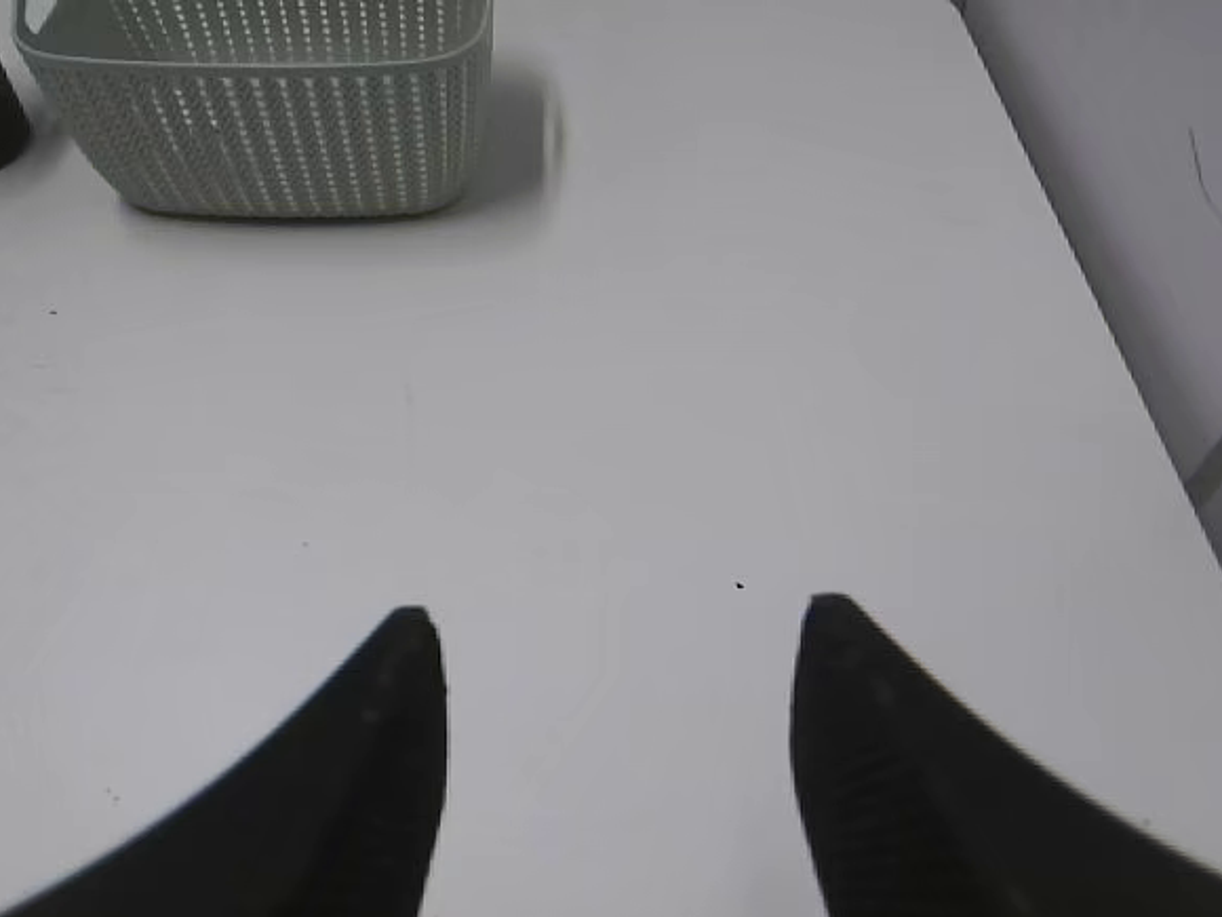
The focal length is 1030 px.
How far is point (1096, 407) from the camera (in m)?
0.44
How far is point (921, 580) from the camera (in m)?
0.39
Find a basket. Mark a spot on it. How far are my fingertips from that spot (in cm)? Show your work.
Where the fingertips would meet: at (624, 684), depth ~ 12.1 cm
Basket: at (274, 108), depth ~ 44.1 cm
Ahead = object depth - fingertip depth = 44.1 - 12.1 = 32.0 cm
Right of the fingertips ~ -15.1 cm
Down from the fingertips ~ -17.7 cm
Distance = sqrt(ahead**2 + right**2 + down**2) = sqrt(32.0**2 + (-15.1)**2 + (-17.7)**2) = 39.6 cm
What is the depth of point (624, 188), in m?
0.52
